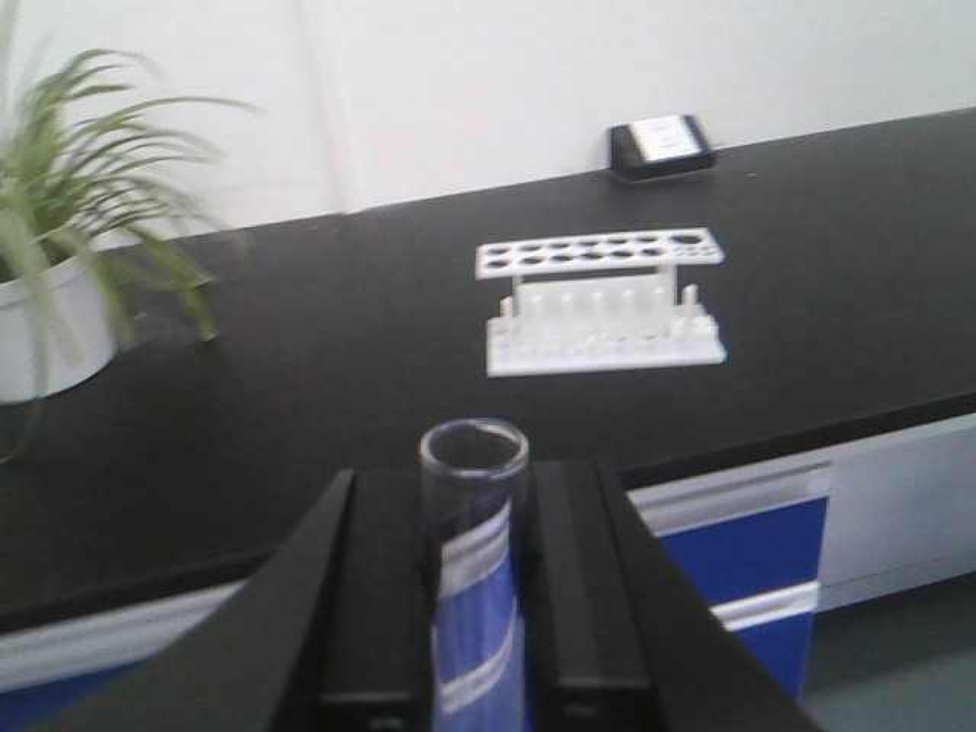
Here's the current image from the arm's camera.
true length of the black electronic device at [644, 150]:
15.2 cm.
